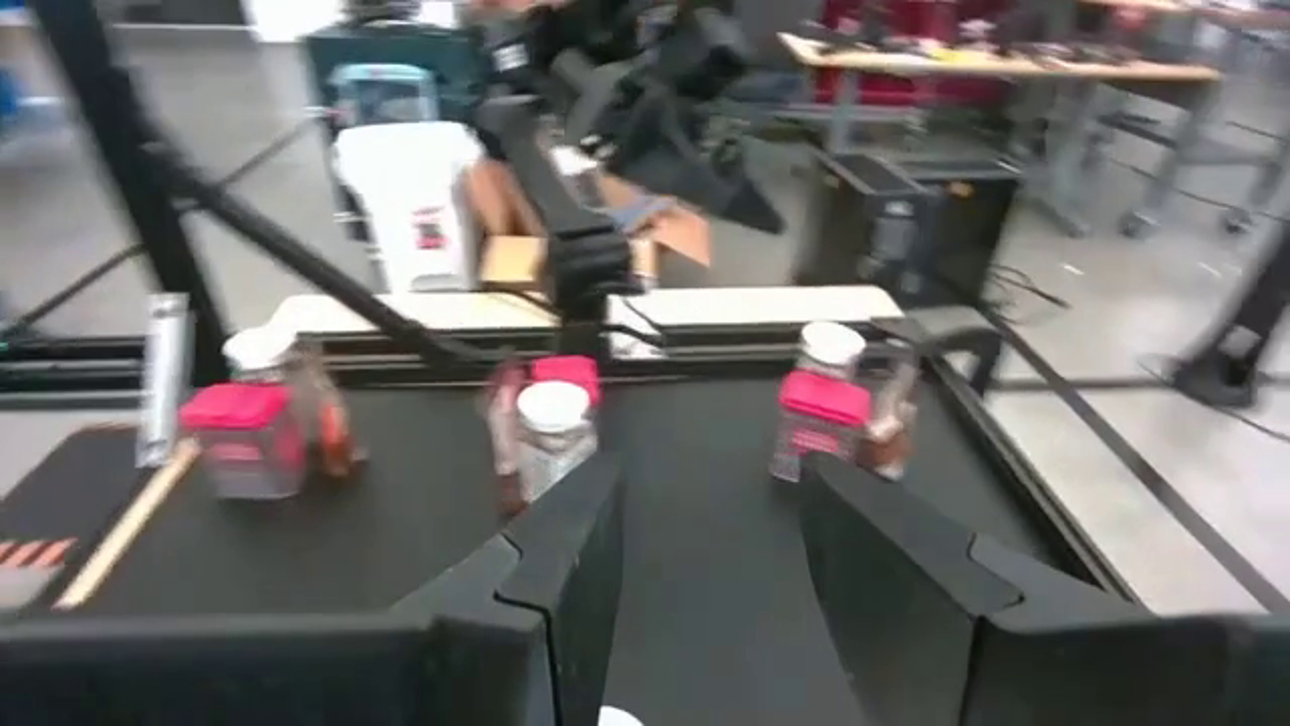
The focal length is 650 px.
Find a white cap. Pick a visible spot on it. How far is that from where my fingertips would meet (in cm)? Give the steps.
Where the fingertips would meet: pixel (712, 477), depth ≈ 10.9 cm
White cap: pixel (553, 404), depth ≈ 46.5 cm
Forward = object depth - fingertip depth = 46.5 - 10.9 = 35.6 cm
Right of the fingertips ≈ -7.8 cm
Down from the fingertips ≈ 0.9 cm
Straight-line distance = √(forward² + right² + down²) = √(35.6² + (-7.8)² + 0.9²) = 36.5 cm
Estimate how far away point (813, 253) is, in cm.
255.6
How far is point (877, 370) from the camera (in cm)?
69.7
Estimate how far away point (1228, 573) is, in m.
1.526
